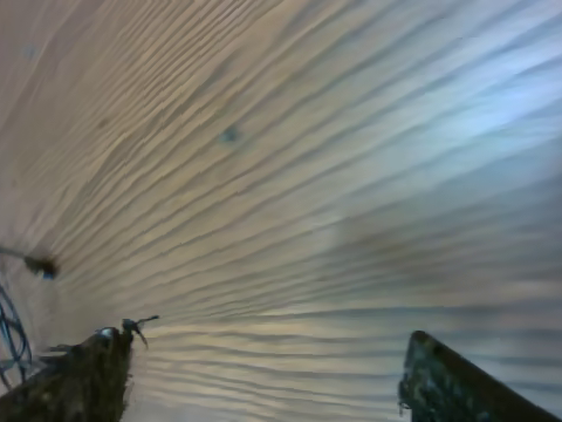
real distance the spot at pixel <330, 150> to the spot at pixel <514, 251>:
0.072 m.
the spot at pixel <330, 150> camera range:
0.151 m.
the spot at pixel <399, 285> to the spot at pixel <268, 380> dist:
0.093 m.
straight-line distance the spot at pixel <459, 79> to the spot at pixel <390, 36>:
0.028 m.
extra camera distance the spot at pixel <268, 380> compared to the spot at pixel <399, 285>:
0.051 m.
